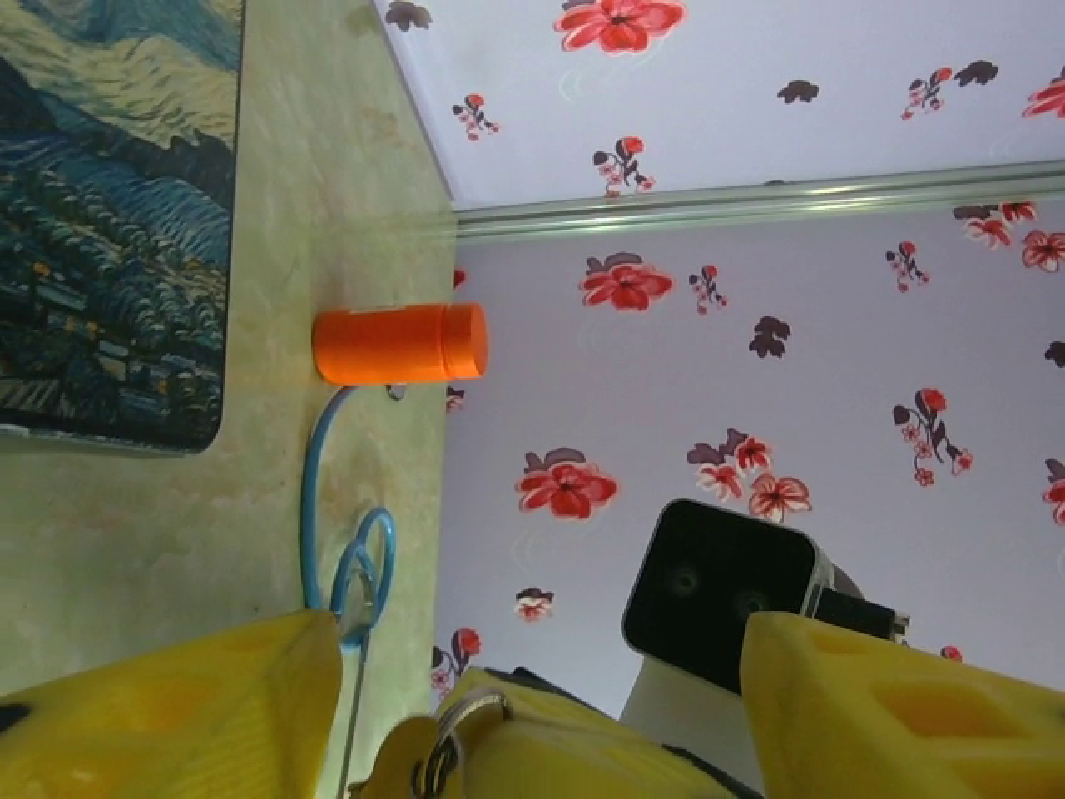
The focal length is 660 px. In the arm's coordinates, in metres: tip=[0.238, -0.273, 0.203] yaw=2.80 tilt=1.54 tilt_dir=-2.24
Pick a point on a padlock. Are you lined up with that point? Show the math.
Padlock: at (436, 746)
Where the gripper would land, going straight down: left of the picture
Gap right in the picture ≈ -0.003 m
Gap up in the picture ≈ -0.019 m
Picture right, in the arm's axes = (cos(yaw), sin(yaw)) = (cos(2.80), sin(2.80)) = (-0.942, 0.335)
Picture up, in the arm's axes = (-sin(yaw), cos(yaw)) = (-0.335, -0.942)
Move = gap right * picture right + gap up * picture up = -0.003 * (-0.942, 0.335) + (-0.019) * (-0.335, -0.942) = (0.009, 0.017) m
Goal = tip + move = (0.238, -0.273) + (0.009, 0.017) = (0.247, -0.256) m
Distance to move = sqrt(0.009^2 + 0.017^2) = 0.019 m
Lined up (within 0.02 m)? 0.019 < 0.02, so yes
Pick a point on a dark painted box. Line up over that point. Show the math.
Dark painted box: at (100, 217)
Where the gripper would land, going straight down: left of the picture
Gap right in the picture ≈ -0.020 m, ignoring height (the point only appears right of the landing spot because of the viewpoint)
Gap up in the picture ≈ 0.087 m
Picture right, in the arm's axes = (cos(yaw), sin(yaw)) = (cos(2.80), sin(2.80)) = (-0.942, 0.335)
Picture up, in the arm's axes = (-sin(yaw), cos(yaw)) = (-0.335, -0.942)
Move = gap right * picture right + gap up * picture up = -0.020 * (-0.942, 0.335) + 0.087 * (-0.335, -0.942) = (-0.010, -0.089) m
Goal = tip + move = (0.238, -0.273) + (-0.010, -0.089) = (0.228, -0.362) m
Distance to move = sqrt((-0.010)^2 + (-0.089)^2) = 0.090 m
Lined up before the move (within 0.02 m)? 0.090 >= 0.02, so no
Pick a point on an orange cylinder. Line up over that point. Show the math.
Orange cylinder: at (400, 343)
Where the gripper would land, going straight down: left of the picture
Gap right in the picture ≈ 0.189 m
Gap up in the picture ≈ 0.267 m
Picture right, in the arm's axes = (cos(yaw), sin(yaw)) = (cos(2.80), sin(2.80)) = (-0.942, 0.335)
Picture up, in the arm's axes = (-sin(yaw), cos(yaw)) = (-0.335, -0.942)
Move = gap right * picture right + gap up * picture up = 0.189 * (-0.942, 0.335) + 0.267 * (-0.335, -0.942) = (-0.267, -0.188) m
Goal = tip + move = (0.238, -0.273) + (-0.267, -0.188) = (-0.029, -0.461) m
Distance to move = sqrt((-0.267)^2 + (-0.188)^2) = 0.327 m
Lined up before the move (within 0.02 m)? 0.327 >= 0.02, so no
